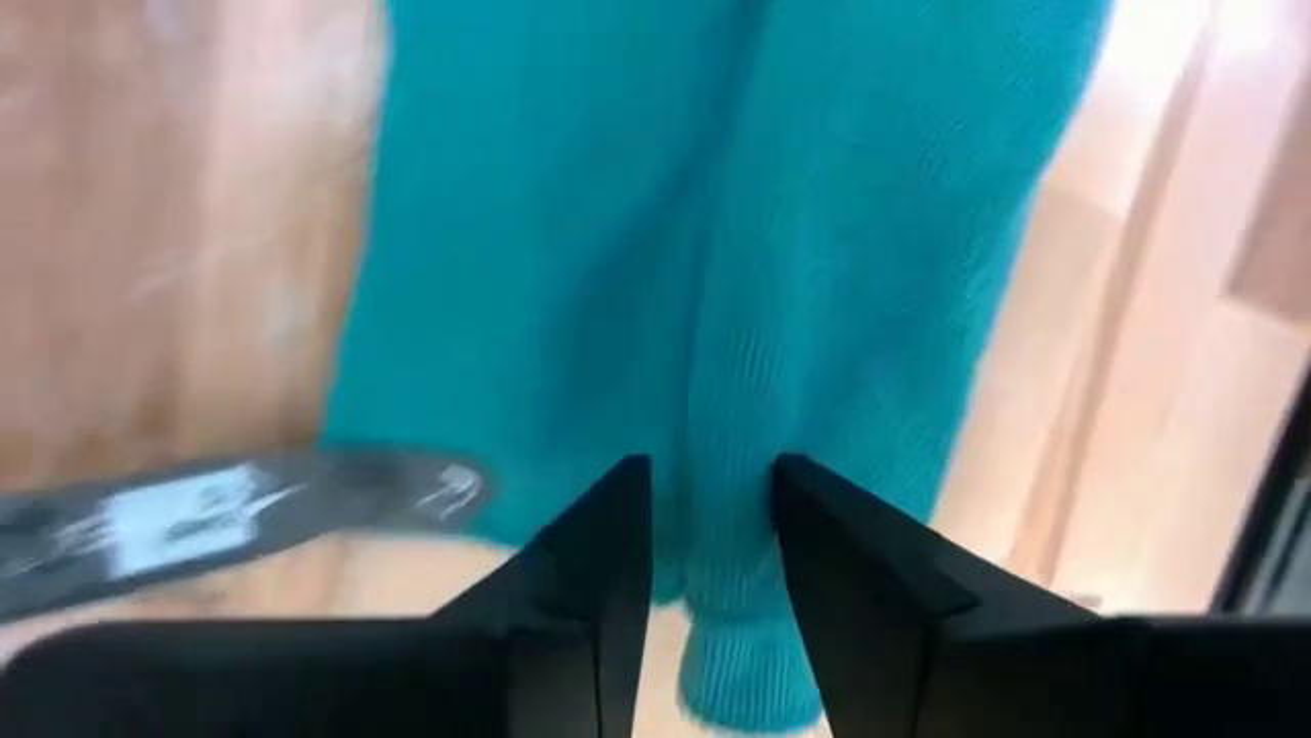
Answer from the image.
Question: What's the actual width across the white label at column 175, row 521? A rough figure will do. Tell me briefly.
Answer: I'd say 13 millimeters.

